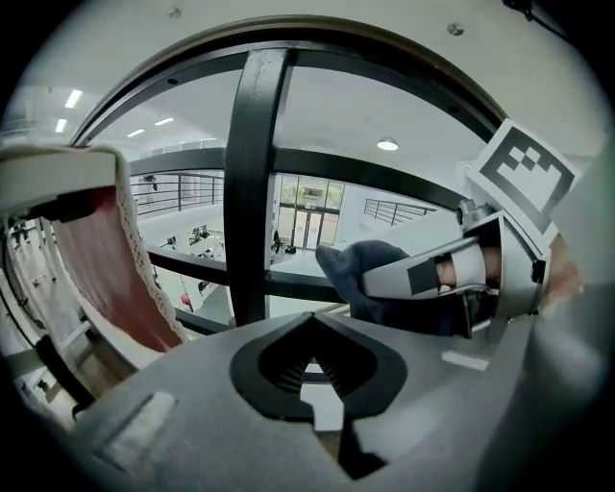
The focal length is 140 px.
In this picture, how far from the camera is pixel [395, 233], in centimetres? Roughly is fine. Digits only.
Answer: 166
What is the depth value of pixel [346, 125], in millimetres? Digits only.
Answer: 3684
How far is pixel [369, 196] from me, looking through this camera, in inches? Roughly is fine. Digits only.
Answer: 267
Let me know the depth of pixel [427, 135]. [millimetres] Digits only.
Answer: 2508
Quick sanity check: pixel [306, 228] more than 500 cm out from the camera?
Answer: yes
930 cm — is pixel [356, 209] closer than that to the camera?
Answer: yes
